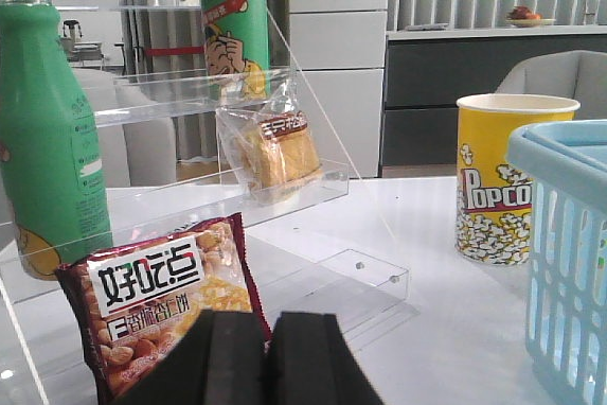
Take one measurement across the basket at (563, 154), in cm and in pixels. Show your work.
Actual size ≈ 20.6 cm
Edges: (557, 122), (557, 402)
Size in the image = 402 - 122 = 280 px
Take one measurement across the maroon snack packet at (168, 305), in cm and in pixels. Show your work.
Actual size ≈ 13.4 cm
Edges: (82, 334), (251, 279)
Size in the image = √((251 - 82)² + (334 - 279)²) = 178 px
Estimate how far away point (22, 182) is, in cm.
34.1
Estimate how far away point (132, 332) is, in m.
0.343
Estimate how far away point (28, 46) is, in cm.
32.2
